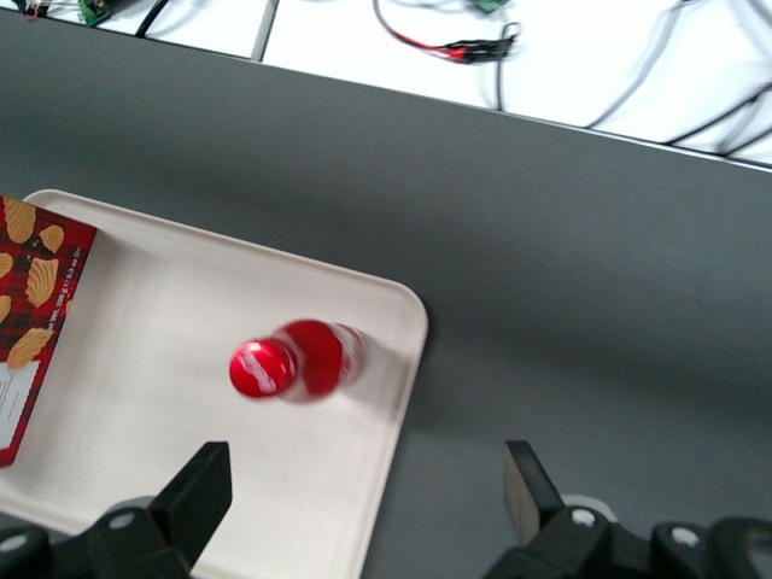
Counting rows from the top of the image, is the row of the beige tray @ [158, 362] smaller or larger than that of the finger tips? smaller
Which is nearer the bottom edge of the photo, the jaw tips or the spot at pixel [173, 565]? the spot at pixel [173, 565]
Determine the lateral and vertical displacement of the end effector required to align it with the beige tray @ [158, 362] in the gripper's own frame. 190 mm left / 39 mm down
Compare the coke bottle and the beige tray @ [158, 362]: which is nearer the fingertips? the coke bottle
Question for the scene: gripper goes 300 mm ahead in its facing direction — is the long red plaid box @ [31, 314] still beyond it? no
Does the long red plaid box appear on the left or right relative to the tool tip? left
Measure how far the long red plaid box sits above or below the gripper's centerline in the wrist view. 6 mm up
